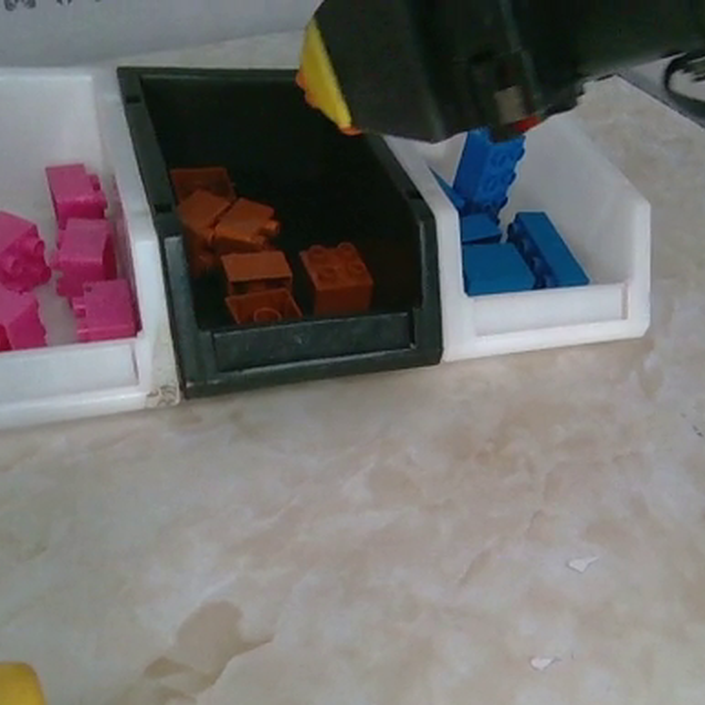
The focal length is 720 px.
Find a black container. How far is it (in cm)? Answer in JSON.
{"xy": [338, 187], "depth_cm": 40.7}
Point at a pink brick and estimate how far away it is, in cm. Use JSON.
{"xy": [0, 251], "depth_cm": 32.5}
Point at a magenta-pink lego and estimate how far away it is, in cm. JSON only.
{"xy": [77, 199], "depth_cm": 35.9}
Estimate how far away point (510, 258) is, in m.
0.388
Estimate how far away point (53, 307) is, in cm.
34.9
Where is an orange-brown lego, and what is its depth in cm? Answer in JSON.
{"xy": [342, 282], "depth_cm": 37.1}
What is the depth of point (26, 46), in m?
0.488
